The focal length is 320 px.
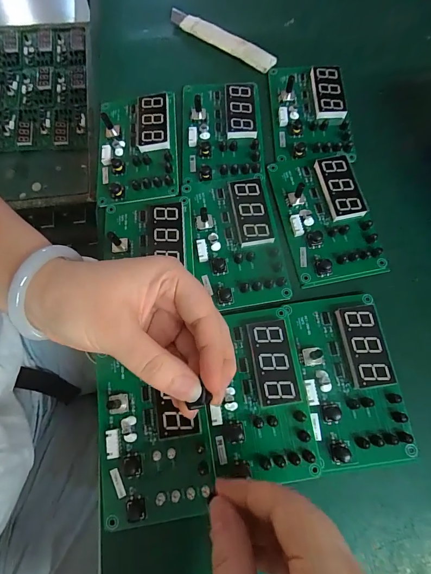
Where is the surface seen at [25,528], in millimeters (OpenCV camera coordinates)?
(-200, 254, 341)

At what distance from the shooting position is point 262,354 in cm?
23.9

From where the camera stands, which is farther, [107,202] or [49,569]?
[49,569]

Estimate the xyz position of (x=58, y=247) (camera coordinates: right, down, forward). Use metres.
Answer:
(-0.100, -0.026, 0.207)

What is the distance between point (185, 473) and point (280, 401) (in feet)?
0.27

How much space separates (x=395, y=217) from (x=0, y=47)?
1.01m

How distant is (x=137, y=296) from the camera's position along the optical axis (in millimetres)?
183

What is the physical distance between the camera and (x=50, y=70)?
80.0 cm

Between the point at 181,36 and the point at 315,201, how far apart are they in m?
0.25

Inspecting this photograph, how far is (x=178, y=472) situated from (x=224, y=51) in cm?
41.3

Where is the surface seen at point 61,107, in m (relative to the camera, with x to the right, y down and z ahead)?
(-0.362, -0.421, 0.760)

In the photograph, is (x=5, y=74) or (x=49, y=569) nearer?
(x=49, y=569)

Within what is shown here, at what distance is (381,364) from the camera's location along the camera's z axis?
23.8 cm

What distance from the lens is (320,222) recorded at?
287mm

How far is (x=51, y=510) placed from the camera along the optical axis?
1.158ft

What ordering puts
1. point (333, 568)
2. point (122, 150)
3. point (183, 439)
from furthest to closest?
point (122, 150) → point (183, 439) → point (333, 568)

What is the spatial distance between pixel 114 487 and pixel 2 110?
2.838ft

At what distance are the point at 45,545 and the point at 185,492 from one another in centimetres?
24.3

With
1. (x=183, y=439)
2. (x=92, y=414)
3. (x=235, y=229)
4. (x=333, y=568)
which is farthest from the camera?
(x=92, y=414)

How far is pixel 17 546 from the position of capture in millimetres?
341

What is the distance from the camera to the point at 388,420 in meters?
0.23

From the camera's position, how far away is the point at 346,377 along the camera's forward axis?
0.24 meters

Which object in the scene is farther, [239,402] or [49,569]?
[49,569]
